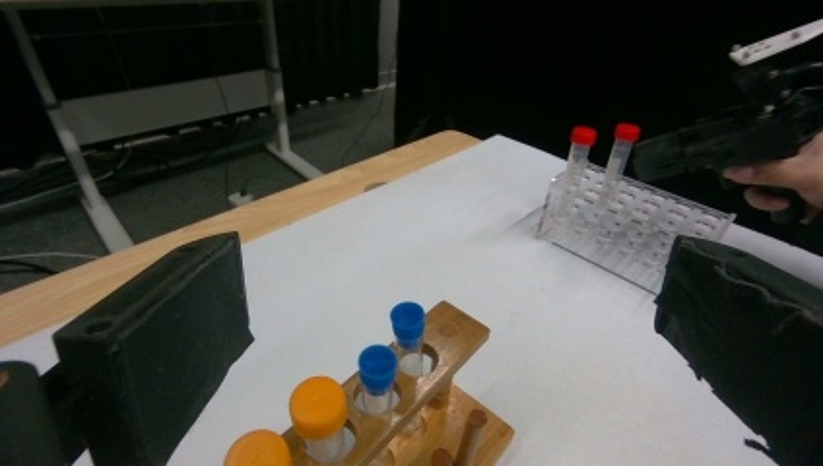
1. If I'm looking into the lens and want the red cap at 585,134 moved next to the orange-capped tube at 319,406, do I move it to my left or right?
Right.
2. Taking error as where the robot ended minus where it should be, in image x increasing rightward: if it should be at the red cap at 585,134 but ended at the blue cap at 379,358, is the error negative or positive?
Negative.
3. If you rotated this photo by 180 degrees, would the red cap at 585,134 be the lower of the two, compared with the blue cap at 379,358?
Yes.
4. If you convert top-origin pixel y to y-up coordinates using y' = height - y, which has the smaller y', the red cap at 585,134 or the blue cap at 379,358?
The blue cap.
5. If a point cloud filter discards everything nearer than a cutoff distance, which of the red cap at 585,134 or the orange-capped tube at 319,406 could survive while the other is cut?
The red cap.
